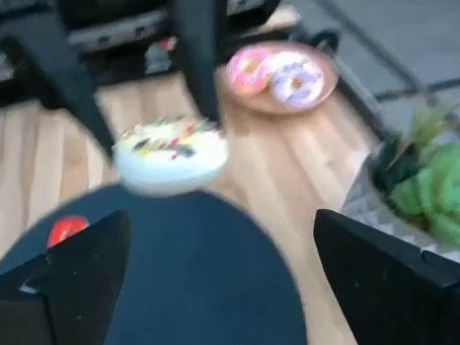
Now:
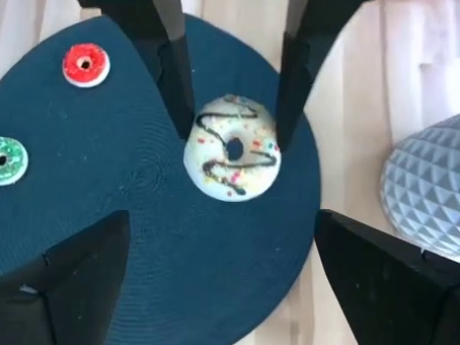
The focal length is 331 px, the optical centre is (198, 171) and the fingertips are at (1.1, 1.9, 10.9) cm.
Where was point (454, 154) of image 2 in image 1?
[363, 200]
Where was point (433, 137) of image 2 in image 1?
[350, 197]
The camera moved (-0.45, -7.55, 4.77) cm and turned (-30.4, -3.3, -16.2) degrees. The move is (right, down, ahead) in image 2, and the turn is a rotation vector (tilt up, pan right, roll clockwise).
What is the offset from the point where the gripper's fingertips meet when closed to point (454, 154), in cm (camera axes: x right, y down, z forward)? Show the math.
In image 1: (363, 200)
Lens distortion: small
Without the rotation = (363, 200) rotated by (30.4, 3.3, 16.2) degrees = (409, 70)
Shift in y = 70 - 154 = -84 px
Pixels from centre = 70 - 171 = -101 px
Depth = (focal length * move down - pixels from centre * move ahead) / shift = (331 * (-7.55) - (-101) * 4.77) / (-84) = (-2499.05 - (-481.77)) / (-84) = -2017.28 / (-84) = 24.0 cm
Right of the camera ~ 18.8 cm
Down from the camera ~ -1.3 cm
Offset = (right, down, depth) - fingertips = (18.8, -1.3, 24.0) - (1.1, 1.9, 10.9) = (17.7, -3.2, 13.1) cm
If I closed now, would that point be between the fingertips? no
